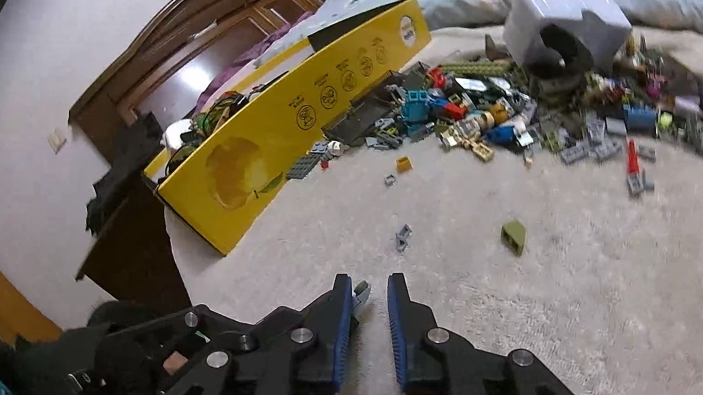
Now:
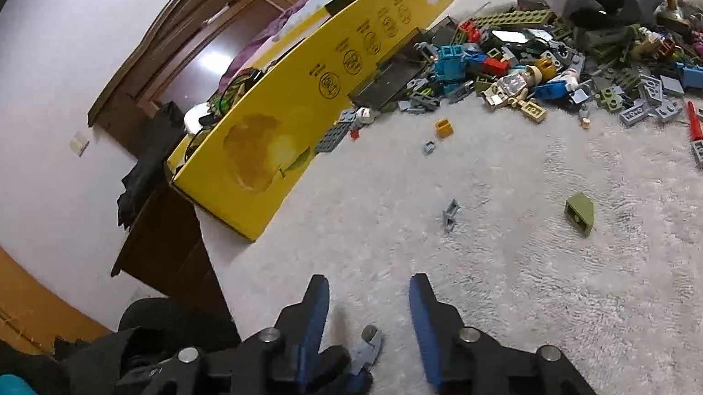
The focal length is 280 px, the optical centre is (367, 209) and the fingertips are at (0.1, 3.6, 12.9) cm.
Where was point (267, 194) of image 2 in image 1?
[240, 212]
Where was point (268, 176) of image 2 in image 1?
[243, 196]
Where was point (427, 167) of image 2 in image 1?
[386, 197]
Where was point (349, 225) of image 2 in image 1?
[314, 244]
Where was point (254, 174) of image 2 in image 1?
[231, 192]
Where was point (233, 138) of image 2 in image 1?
[216, 157]
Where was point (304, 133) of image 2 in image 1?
[278, 159]
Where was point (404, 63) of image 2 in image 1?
[375, 103]
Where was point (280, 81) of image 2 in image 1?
[263, 109]
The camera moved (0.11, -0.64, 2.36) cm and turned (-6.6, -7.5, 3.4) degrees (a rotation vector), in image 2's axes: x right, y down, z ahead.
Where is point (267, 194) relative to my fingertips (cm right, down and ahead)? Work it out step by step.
Match in image 1: (240, 212)
Lens distortion: too large to triangulate
Depth by eye ~ 23.4 cm
Right of the camera ~ -8.8 cm
Down from the camera ~ -1.3 cm
From the fingertips = (right, down, depth) - fingertips = (-8.8, -1.3, 23.4) - (0.1, 3.6, 12.9) = (-8.9, -4.9, 10.5) cm
If I closed now, would that point be between the fingertips? no
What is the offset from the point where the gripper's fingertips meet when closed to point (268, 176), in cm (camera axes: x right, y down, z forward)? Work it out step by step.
Match in image 1: (243, 196)
Lens distortion: too large to triangulate
Depth by eye ~ 23.2 cm
Right of the camera ~ -8.7 cm
Down from the camera ~ -2.8 cm
From the fingertips = (right, down, depth) - fingertips = (-8.7, -2.8, 23.2) - (0.1, 3.6, 12.9) = (-8.8, -6.4, 10.3) cm
If I closed now, would that point be between the fingertips? no
